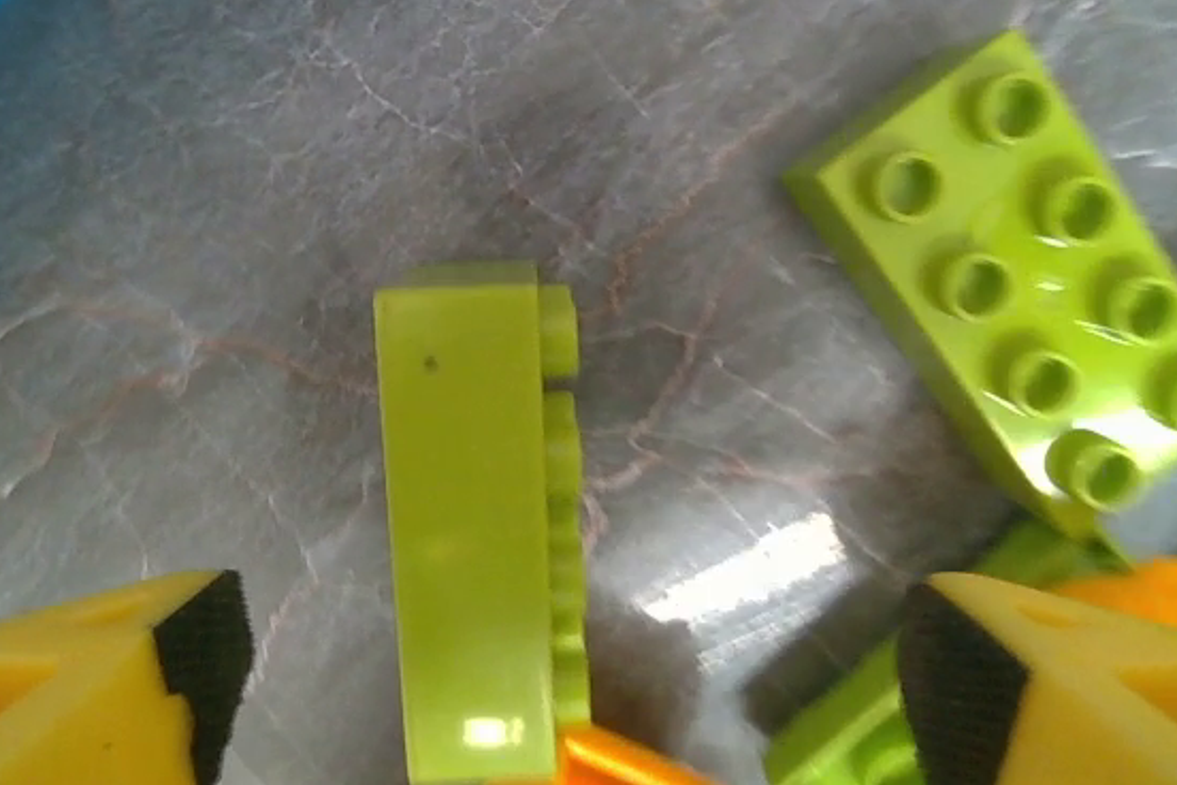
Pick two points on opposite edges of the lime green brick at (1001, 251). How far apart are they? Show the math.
Physical size ~ 6.3 cm
Opposite edges: (897, 101), (1157, 474)
Apparent size = sqrt((1157 - 897)**2 + (474 - 101)**2) = 455 px
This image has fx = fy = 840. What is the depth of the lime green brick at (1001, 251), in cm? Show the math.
Depth = focal length * physical size / apparent size = 840 * 6.3 / 455 = 11.6 cm
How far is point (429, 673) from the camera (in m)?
0.104
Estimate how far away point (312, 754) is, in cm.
13.9
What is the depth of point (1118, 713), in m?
0.061
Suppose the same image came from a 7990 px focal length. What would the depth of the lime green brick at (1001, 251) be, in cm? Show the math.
Depth = focal length * physical size / apparent size = 7990 * 6.3 / 455 = 110.6 cm
